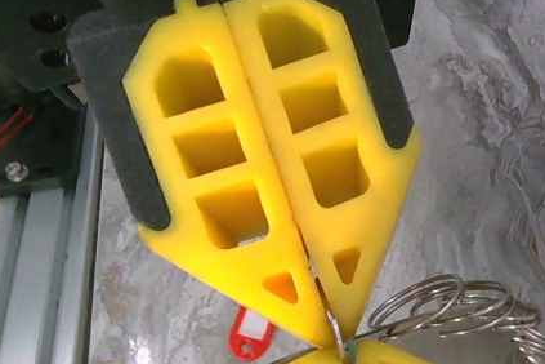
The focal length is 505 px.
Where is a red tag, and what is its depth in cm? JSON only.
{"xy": [245, 331], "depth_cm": 27.1}
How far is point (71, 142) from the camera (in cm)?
35.1
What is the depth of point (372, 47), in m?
0.089
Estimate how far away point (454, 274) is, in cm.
29.3
